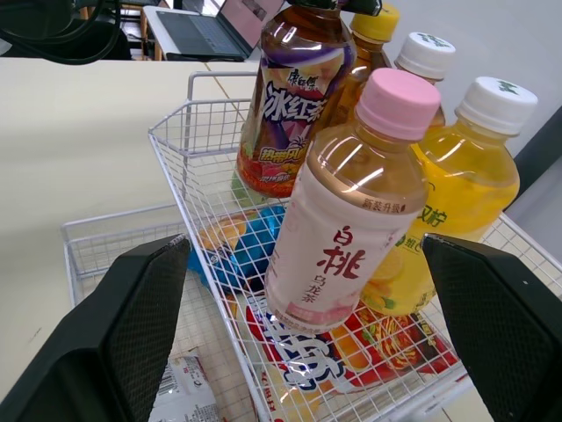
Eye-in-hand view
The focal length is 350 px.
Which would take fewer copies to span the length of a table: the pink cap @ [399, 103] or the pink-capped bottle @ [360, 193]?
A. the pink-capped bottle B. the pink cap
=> A
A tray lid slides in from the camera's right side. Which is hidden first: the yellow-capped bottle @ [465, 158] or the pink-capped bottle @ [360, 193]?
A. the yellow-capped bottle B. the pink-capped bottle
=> A
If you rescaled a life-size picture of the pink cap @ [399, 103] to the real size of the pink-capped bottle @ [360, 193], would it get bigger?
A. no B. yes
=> B
